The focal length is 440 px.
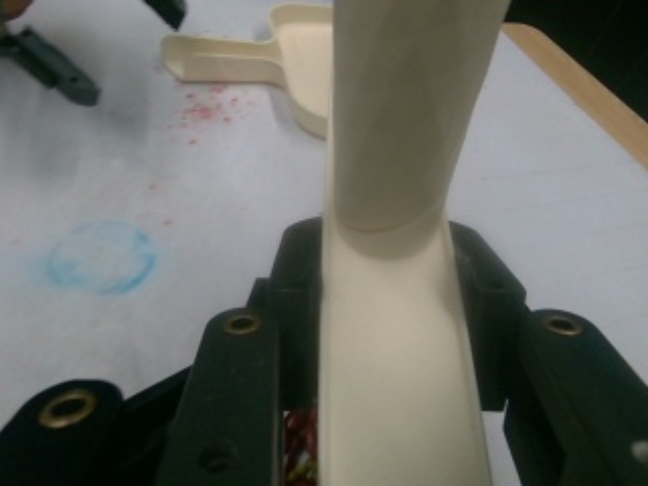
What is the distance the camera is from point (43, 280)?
208 millimetres

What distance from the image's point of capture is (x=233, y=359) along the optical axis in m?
0.065

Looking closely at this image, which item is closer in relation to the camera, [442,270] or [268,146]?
[442,270]

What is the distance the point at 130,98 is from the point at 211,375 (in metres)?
0.291

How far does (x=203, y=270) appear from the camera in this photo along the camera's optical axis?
22.3 cm

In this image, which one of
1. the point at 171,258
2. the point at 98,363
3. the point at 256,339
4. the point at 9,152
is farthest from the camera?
the point at 9,152

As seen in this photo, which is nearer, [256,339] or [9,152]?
[256,339]

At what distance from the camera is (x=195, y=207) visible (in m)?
0.249

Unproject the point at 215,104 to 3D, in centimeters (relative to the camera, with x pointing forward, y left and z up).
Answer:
(31.1, 7.5, 9.7)

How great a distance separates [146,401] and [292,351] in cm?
2.5

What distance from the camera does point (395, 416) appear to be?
7.2 cm

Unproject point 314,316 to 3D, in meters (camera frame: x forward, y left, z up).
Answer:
(0.082, 0.002, -0.014)

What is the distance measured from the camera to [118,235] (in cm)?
23.0

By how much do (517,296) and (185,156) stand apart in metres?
0.238

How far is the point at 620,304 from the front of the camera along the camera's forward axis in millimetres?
247

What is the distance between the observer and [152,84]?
1.037ft

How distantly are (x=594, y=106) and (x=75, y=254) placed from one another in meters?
0.456

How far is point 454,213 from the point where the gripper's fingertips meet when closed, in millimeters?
179

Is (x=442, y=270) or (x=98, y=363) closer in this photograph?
(x=442, y=270)

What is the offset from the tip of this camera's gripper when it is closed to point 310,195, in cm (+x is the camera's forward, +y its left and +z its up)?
(15.6, 2.1, 3.5)

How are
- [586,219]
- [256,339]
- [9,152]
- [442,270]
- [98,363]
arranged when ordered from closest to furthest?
[256,339]
[442,270]
[98,363]
[9,152]
[586,219]

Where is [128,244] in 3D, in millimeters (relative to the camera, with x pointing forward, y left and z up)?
(228, 99, -1)

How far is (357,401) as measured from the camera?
0.074 m

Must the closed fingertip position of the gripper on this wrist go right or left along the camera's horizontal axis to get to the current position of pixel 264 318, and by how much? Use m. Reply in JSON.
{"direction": "left", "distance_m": 0.023}

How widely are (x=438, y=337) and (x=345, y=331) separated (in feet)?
0.057

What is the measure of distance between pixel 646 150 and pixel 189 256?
40.5 centimetres

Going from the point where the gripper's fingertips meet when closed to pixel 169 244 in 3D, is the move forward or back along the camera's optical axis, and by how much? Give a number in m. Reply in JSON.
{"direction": "forward", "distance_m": 0.119}
